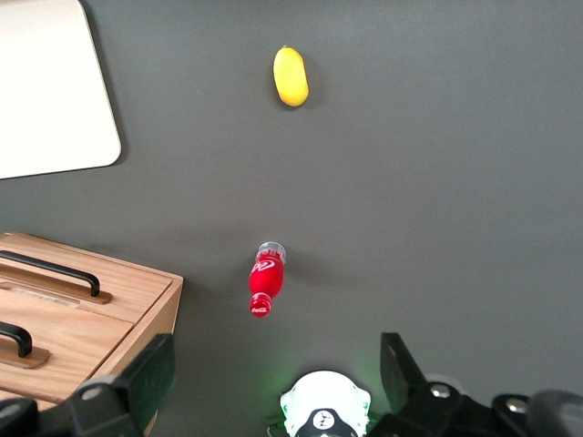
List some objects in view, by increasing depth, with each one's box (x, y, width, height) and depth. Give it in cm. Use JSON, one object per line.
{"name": "wooden drawer cabinet", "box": [0, 233, 183, 172], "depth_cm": 46.5}
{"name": "yellow mango", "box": [273, 46, 36, 61], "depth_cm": 51.8}
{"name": "red Coca-Cola bottle", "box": [249, 242, 37, 76], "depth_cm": 53.3}
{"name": "white rectangular board", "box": [0, 0, 121, 178], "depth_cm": 58.3}

